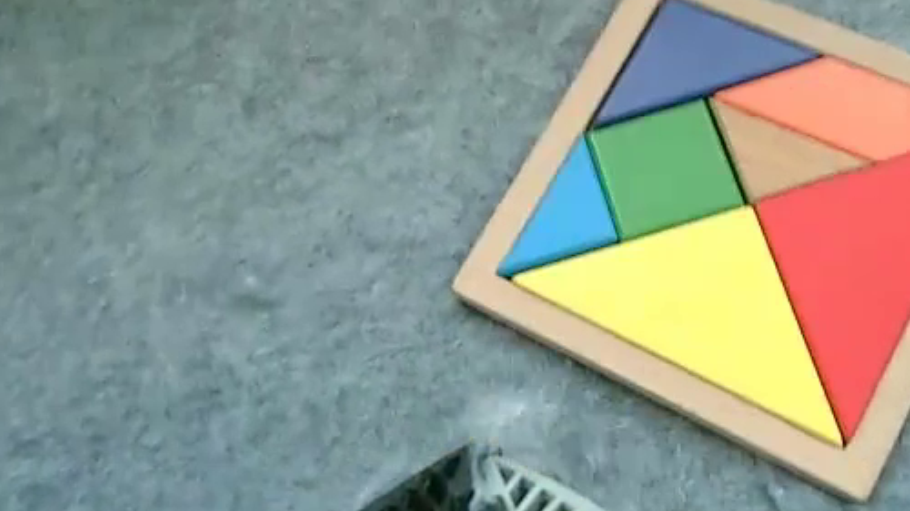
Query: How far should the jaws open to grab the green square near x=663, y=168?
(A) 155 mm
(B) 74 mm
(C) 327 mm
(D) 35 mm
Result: D
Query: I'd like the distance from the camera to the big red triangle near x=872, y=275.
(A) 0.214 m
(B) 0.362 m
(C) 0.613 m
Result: A
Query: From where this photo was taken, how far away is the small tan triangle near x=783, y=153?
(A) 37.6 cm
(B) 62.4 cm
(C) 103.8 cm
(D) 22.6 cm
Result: D
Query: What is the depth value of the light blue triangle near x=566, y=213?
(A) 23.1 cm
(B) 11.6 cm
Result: A
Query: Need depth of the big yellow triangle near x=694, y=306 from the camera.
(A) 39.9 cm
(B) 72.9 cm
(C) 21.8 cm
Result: C
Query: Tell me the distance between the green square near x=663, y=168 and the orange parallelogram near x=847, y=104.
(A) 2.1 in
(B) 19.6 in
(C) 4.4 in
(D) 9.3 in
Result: A
